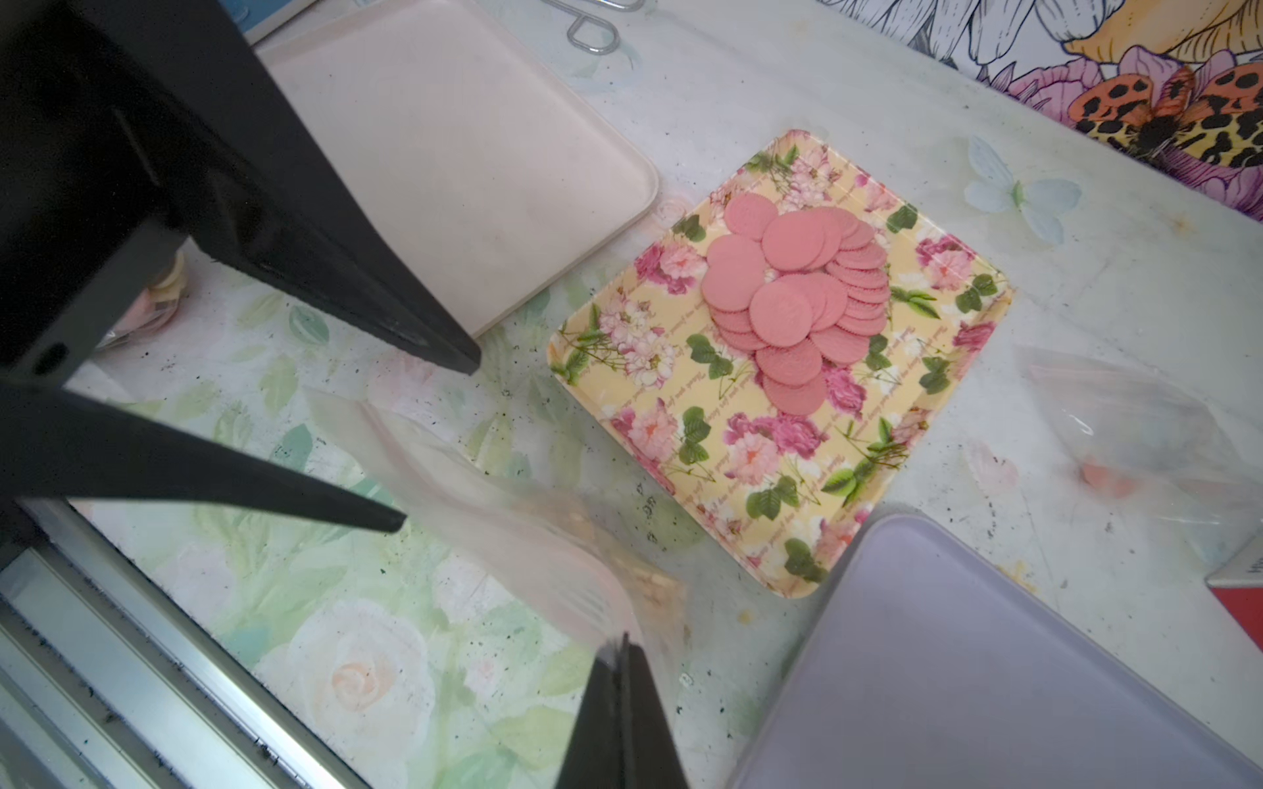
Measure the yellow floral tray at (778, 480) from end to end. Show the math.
Actual span ≈ 21.5 cm
Endpoints: (667, 235), (908, 452)
Apparent span = √((908 − 667)² + (452 − 235)²) = 324 px
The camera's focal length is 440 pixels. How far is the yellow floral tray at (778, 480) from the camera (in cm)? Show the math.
Depth = focal length × actual span / apparent span = 440 × 21.5 / 324 = 29.2 cm
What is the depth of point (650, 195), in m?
0.35
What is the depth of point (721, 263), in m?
0.32
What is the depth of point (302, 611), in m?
0.24
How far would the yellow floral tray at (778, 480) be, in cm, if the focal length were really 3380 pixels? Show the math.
Depth = focal length × actual span / apparent span = 3380 × 21.5 / 324 = 224.3 cm
